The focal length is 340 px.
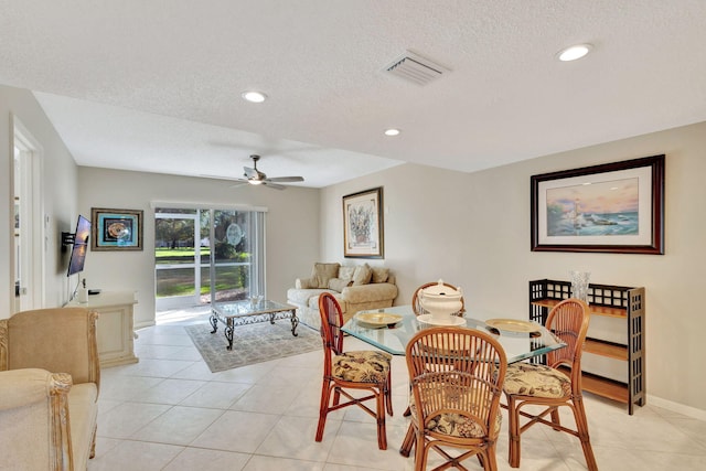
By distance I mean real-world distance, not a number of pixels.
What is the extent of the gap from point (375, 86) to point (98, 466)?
108 inches

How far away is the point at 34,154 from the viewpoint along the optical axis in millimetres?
2930

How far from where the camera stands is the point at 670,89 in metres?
1.96

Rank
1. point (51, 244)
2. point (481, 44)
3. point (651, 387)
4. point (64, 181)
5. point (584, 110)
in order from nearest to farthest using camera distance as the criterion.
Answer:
point (481, 44)
point (584, 110)
point (651, 387)
point (51, 244)
point (64, 181)

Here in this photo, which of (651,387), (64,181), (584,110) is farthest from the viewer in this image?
(64,181)

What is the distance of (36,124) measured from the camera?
2.84 m

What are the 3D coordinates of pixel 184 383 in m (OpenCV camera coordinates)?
(-1.59, 1.40, 3.22)

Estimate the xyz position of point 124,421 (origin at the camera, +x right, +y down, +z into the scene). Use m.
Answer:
(-1.69, 1.37, 2.50)

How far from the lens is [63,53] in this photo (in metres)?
1.53

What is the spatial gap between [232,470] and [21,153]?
3109 millimetres

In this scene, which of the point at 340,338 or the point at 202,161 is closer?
the point at 340,338

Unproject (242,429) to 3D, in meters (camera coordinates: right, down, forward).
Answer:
(-0.78, 1.37, 2.40)

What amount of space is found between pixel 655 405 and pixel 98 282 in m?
6.91

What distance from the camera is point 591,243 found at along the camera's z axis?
3062mm

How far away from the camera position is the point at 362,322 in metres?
2.49

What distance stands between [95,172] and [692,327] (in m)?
7.26

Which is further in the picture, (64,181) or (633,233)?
(64,181)

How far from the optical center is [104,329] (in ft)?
12.4

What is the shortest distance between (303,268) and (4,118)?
17.6 feet

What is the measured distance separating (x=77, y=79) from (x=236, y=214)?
5.02 meters

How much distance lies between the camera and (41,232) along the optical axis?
10.1 ft

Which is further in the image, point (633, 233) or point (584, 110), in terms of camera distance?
point (633, 233)

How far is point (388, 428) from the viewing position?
2396 mm
